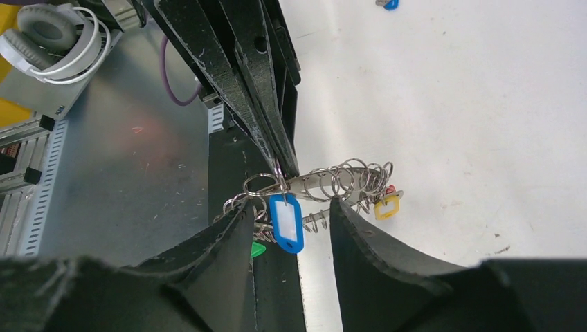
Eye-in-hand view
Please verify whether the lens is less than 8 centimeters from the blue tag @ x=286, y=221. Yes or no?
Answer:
no
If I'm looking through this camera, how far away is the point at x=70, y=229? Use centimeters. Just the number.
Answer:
51.2
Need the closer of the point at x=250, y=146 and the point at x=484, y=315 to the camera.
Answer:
point at x=484, y=315
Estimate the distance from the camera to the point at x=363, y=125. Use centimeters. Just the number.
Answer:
42.7
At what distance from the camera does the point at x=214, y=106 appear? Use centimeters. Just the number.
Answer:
50.1
